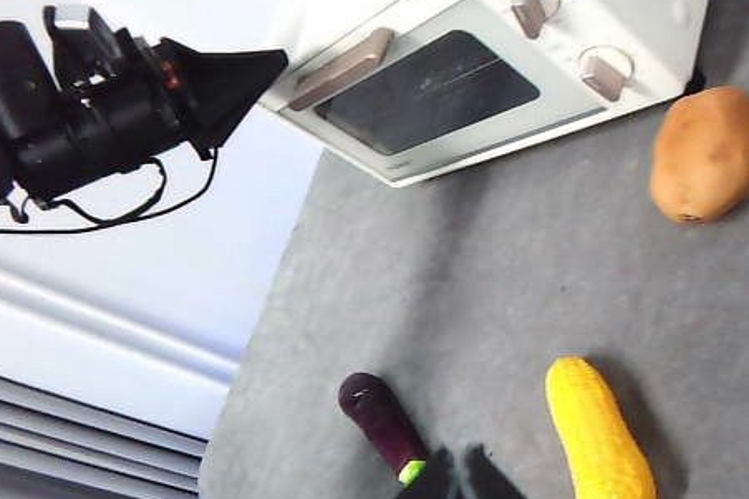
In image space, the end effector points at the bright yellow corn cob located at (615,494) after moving down.
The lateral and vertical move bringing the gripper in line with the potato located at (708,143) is 148 mm right and 8 mm up.
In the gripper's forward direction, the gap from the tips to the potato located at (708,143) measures 345 mm.
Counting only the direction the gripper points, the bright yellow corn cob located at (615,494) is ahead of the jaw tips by 244 mm.
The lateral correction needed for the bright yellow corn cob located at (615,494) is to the right.
